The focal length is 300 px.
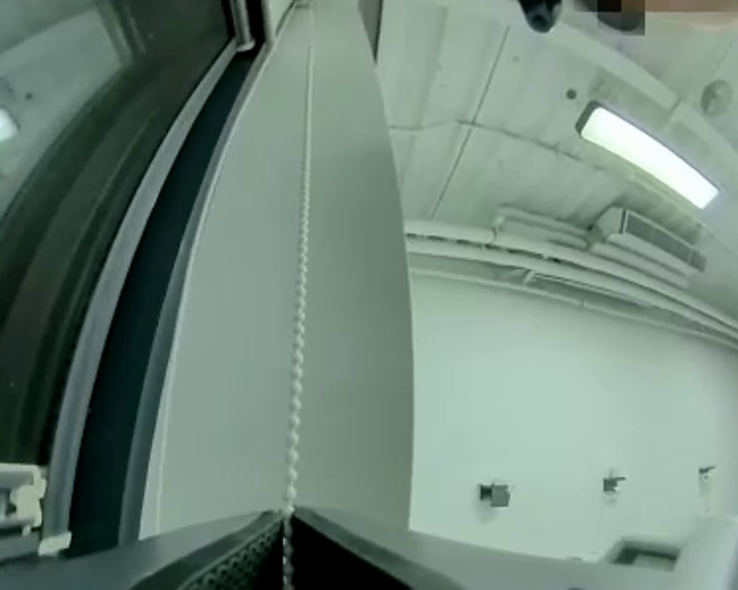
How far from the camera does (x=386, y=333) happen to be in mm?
284

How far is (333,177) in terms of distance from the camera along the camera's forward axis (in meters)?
0.389

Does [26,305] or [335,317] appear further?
[335,317]

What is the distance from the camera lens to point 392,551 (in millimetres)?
63

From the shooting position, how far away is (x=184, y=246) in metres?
0.267

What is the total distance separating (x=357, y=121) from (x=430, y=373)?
1946 mm

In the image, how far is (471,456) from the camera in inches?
74.65

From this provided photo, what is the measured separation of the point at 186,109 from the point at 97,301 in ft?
0.952

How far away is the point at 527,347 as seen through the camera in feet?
8.056

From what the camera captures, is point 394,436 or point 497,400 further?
point 497,400

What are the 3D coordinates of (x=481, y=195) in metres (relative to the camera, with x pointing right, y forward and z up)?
(0.865, 2.346, 0.769)

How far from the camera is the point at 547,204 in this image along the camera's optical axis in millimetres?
2421

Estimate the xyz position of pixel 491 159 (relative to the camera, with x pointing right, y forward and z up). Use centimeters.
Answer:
(86.6, 210.3, 94.9)

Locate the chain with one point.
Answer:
(299, 295)

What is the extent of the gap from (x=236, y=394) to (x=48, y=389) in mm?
159

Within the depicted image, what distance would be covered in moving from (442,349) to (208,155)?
7.107 ft

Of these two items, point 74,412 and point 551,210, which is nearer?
point 74,412

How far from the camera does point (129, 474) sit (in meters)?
0.152
